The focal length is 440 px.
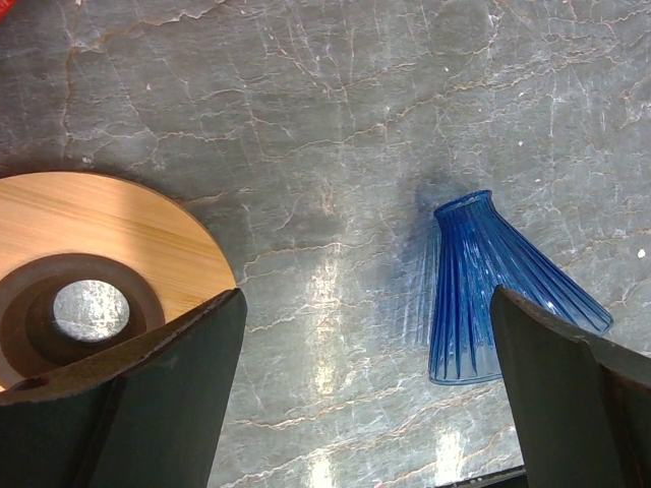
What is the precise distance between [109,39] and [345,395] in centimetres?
20.1

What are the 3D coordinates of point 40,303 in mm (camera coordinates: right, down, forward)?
(-111, 23, 185)

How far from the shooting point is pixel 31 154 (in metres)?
0.184

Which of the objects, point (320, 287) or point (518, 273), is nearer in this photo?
point (518, 273)

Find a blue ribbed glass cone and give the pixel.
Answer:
[489,290]

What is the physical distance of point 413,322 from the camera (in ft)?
0.807

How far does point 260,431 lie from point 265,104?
16.4 centimetres

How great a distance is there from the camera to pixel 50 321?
193mm

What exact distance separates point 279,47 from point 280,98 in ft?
0.072

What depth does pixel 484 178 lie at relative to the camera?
0.792 feet

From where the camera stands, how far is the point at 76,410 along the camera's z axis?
0.068 meters

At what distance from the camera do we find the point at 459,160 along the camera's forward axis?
0.235 metres

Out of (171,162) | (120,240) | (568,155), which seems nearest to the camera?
(120,240)

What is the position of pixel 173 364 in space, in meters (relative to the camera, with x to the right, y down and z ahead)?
(-0.032, 0.026, 0.098)

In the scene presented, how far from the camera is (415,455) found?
264 millimetres

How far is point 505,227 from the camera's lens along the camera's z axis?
0.213 m

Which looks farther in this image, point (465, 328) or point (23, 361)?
point (465, 328)
